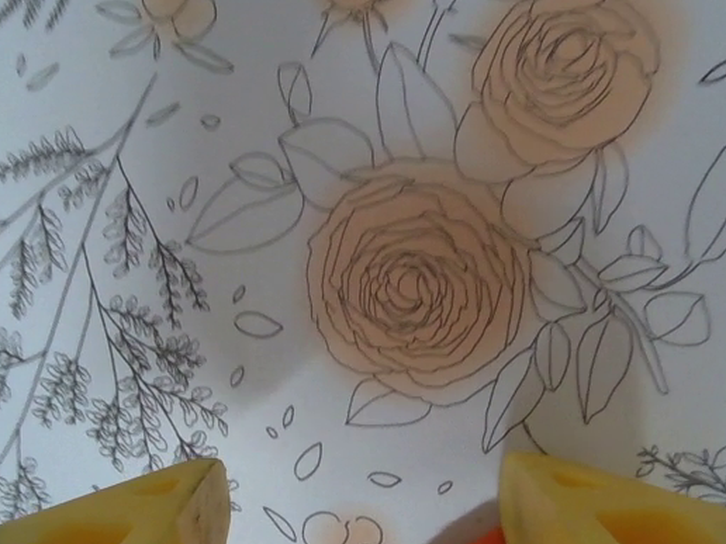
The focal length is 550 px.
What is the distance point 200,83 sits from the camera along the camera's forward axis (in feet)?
0.34

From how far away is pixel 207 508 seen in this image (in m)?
0.08

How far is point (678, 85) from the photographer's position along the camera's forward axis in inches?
3.18

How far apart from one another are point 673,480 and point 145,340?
0.325 feet

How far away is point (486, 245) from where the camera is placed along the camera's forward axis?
91 millimetres

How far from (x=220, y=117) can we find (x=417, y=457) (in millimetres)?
72

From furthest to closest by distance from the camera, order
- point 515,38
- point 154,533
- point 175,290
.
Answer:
point 175,290 → point 515,38 → point 154,533

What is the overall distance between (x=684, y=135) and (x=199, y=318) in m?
0.09

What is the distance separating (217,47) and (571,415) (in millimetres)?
90

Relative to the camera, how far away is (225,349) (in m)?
0.11

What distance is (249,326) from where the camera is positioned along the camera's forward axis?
10.5 cm

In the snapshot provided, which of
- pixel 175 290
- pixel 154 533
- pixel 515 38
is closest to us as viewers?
pixel 154 533

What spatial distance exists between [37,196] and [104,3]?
42 millimetres

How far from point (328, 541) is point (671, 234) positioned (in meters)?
0.08

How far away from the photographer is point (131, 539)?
2.57 inches

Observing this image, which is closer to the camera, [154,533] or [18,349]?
[154,533]

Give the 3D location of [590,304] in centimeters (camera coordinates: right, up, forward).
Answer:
(3.6, -0.5, 8.7)

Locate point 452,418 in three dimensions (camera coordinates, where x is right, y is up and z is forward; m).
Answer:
(0.016, -0.025, 0.096)

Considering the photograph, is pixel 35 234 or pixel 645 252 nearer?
pixel 645 252

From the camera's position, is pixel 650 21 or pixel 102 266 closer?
pixel 650 21

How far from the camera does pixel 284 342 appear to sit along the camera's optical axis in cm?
10.3

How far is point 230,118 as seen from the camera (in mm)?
102

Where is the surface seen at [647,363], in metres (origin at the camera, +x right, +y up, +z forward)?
(0.045, -0.014, 0.086)
